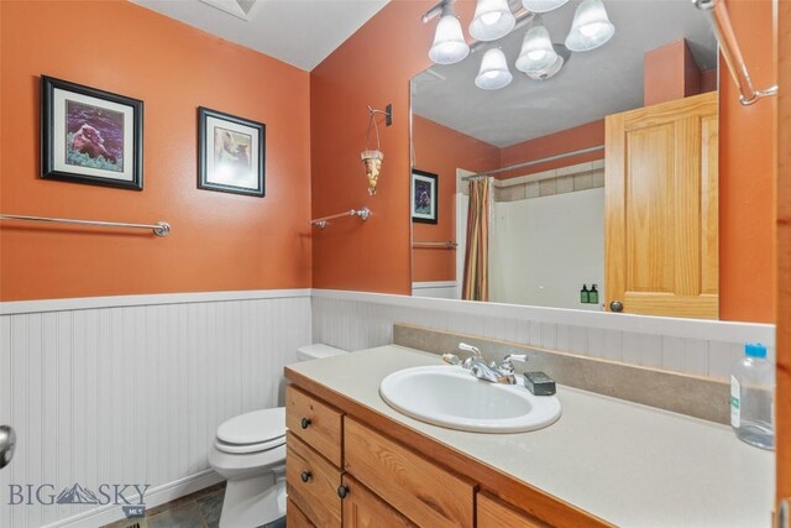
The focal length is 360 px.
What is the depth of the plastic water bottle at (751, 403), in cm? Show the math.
Edge pixels: (752, 343), (751, 446)
True size ~ 21.8 cm
Apparent size = sqrt((752 - 751)**2 + (446 - 343)**2) = 103 px
Distance from the camera = focal length * true size / apparent size = 360 * 21.8 / 103 = 76.2 cm
